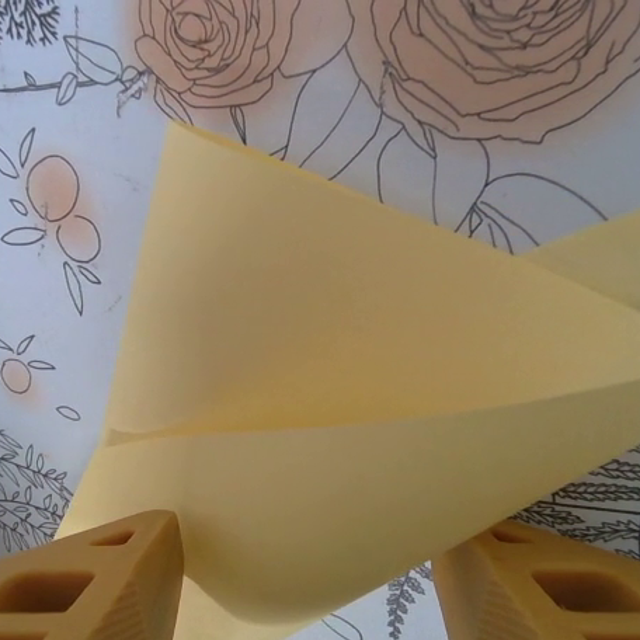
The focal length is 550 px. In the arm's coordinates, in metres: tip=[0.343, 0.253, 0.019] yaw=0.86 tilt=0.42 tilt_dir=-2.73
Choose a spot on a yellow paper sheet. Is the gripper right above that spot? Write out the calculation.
Yellow paper sheet: at (352, 385)
Going straight down, the gripper lands at: (312, 537)
Offset right in the picture ~ 0.006 m
Offset up in the picture ~ 0.029 m
Picture right, in the arm's axes = (cos(yaw), sin(yaw)) = (cos(0.86), sin(0.86)) = (0.652, 0.758)
Picture up, in the arm's axes = (-sin(yaw), cos(yaw)) = (-0.758, 0.652)
Move = offset right * picture right + offset up * picture up = 0.006 * (0.652, 0.758) + 0.029 * (-0.758, 0.652) = (-0.018, 0.023) m
New position = tip + move = (0.343, 0.253) + (-0.018, 0.023) = (0.325, 0.276) m
Distance to move = sqrt((-0.018)**2 + 0.023**2) = 0.029 m
Lined up (within 0.02 m)? 0.029 >= 0.02, so no
